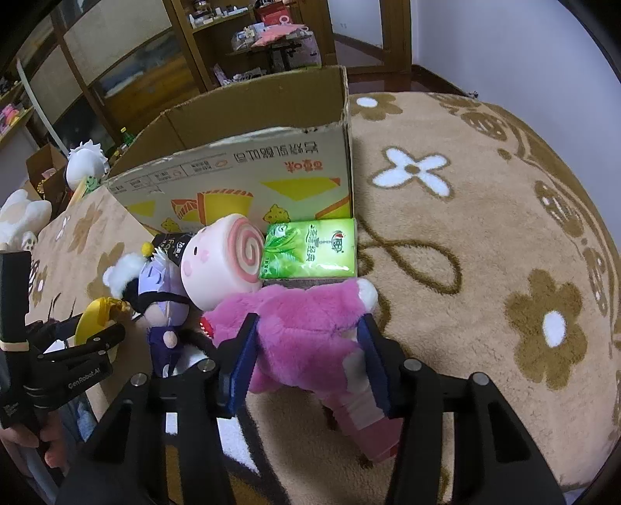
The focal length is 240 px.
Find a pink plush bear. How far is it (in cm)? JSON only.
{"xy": [295, 334], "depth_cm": 10.5}
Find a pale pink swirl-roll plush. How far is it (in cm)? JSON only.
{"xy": [225, 264], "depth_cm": 16.0}
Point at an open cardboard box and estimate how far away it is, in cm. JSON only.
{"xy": [248, 167], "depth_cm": 15.3}
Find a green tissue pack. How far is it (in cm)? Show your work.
Pixel: (311, 249)
Endpoints: (264, 249), (356, 247)
Span in pixels = sqrt((356 - 264)^2 + (249 - 247)^2) = 92 px
Real span ≈ 7.2 cm
Distance from the camera = focal length * real span / span in pixels = 240 * 7.2 / 92 = 18.8 cm
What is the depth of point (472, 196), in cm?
20.1
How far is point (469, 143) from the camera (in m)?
0.24
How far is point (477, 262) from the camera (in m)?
0.17
